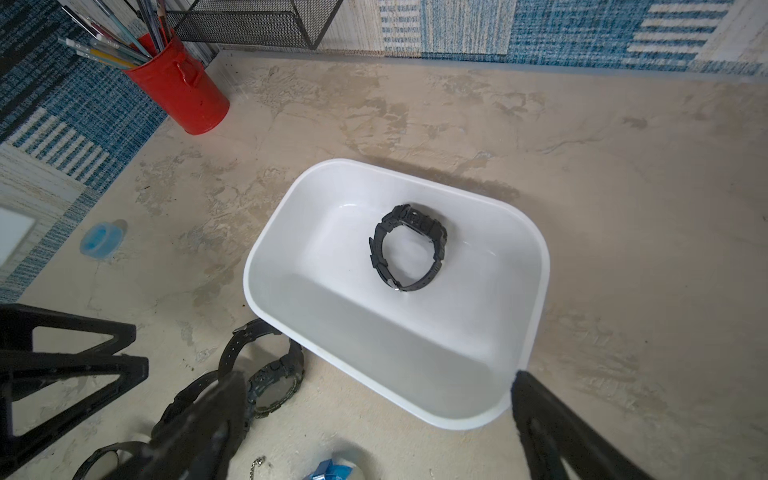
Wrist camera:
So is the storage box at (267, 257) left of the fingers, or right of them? left
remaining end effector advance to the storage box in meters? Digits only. 0.177
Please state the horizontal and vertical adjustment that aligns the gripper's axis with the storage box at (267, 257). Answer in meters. left by 0.118, then down by 0.052
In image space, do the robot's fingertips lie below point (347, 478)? no
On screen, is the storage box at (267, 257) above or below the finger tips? above
